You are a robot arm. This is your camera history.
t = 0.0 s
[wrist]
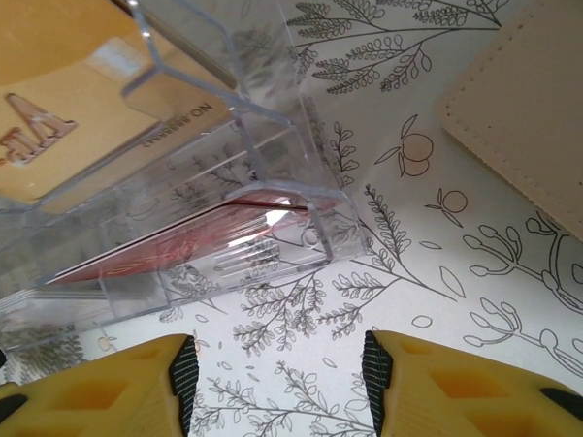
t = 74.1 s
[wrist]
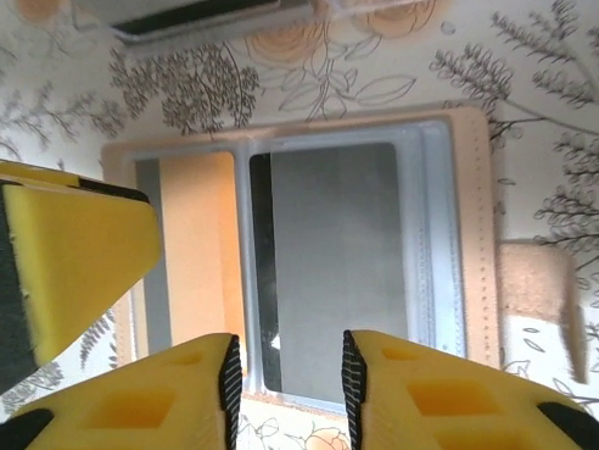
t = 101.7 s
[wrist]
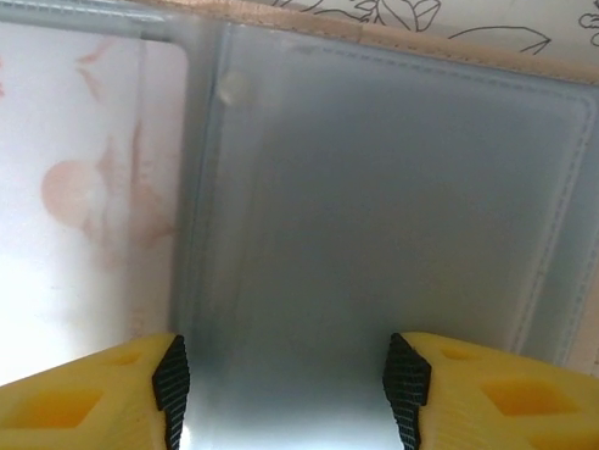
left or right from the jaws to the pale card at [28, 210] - left
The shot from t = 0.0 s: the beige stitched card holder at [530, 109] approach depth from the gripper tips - 3.2 cm
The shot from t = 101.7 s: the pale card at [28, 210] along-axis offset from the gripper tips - 0.7 cm
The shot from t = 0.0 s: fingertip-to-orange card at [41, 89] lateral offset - left: 5.3 cm
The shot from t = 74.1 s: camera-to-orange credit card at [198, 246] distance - 18.6 cm
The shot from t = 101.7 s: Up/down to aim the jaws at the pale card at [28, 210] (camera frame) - up
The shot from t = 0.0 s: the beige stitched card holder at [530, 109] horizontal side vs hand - right
